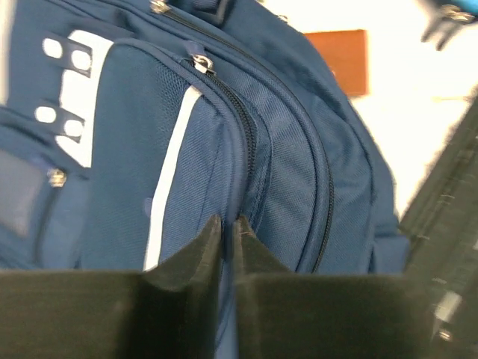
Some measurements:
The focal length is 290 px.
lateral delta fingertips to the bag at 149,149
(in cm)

Roughly 5.1 cm left for the bag at 149,149.

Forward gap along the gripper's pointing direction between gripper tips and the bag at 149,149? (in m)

The bag at 149,149 is 0.053 m ahead.

